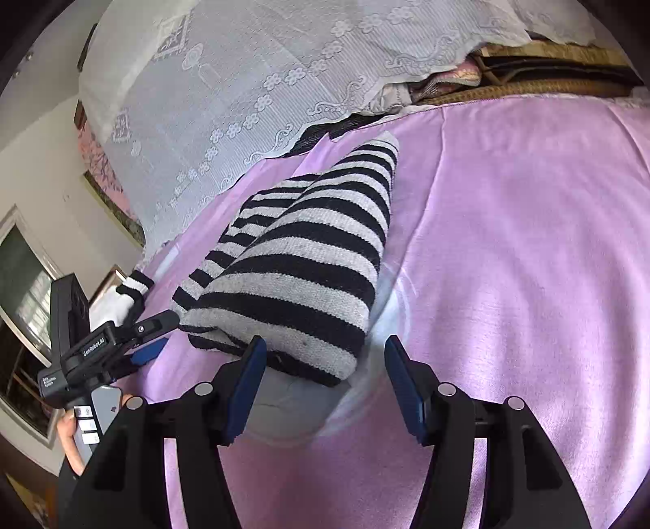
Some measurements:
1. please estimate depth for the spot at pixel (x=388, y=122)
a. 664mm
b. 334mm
b
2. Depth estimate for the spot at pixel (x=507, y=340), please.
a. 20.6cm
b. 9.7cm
b
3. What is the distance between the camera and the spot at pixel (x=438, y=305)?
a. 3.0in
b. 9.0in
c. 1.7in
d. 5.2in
d
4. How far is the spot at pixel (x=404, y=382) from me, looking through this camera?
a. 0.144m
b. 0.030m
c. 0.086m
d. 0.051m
c
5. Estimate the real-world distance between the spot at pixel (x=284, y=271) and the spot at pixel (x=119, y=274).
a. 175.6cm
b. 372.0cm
a
